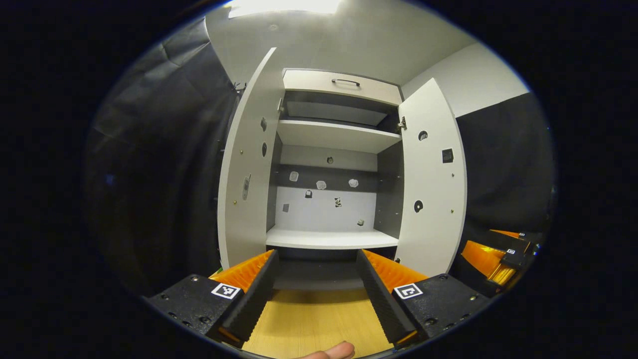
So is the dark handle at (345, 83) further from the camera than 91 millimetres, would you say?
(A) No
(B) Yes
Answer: B
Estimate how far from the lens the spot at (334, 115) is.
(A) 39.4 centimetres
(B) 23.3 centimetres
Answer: B
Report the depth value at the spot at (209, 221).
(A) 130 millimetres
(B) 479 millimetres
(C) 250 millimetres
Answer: C
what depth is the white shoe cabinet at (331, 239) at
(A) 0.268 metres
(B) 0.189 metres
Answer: B
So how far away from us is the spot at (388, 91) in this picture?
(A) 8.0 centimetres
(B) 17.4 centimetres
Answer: B
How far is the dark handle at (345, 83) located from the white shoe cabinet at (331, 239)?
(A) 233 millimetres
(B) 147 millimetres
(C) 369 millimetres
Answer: A
